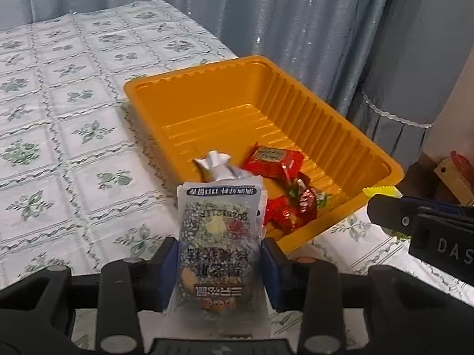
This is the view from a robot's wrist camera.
Question: How far do you reckon the orange tray located at [225, 106] is from the red candy located at [275, 163], in cm?
Answer: 14.5cm

Question: The red candy located at [275, 163] less wide than 5cm? Return a boolean.
Answer: true

Question: If you measured the red candy located at [275, 163] with a tape, what would you get along its longest side, in cm?
Answer: 5.9cm

